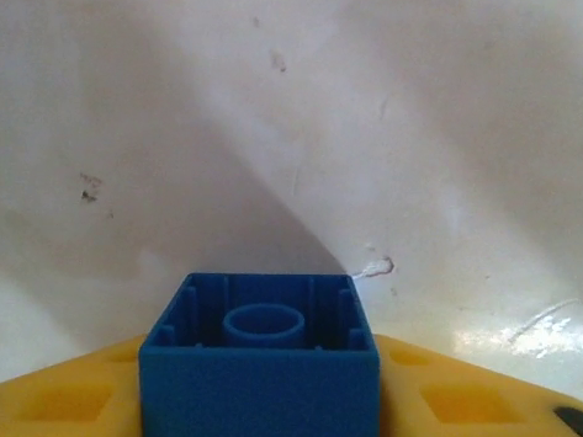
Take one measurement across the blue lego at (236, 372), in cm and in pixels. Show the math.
Physical size ≈ 3.2 cm
Opposite edges: (139, 372), (379, 372)
Size in the image = 379 − 139 = 240 px
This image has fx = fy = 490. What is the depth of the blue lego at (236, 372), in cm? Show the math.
Depth = focal length × physical size ÷ size in the image = 490 × 3.2 ÷ 240 = 6.5 cm
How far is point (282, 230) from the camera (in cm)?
9.2
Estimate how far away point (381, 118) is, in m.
0.088
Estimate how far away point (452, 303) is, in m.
0.092
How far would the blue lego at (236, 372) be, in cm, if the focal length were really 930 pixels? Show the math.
Depth = focal length × physical size ÷ size in the image = 930 × 3.2 ÷ 240 = 12.4 cm
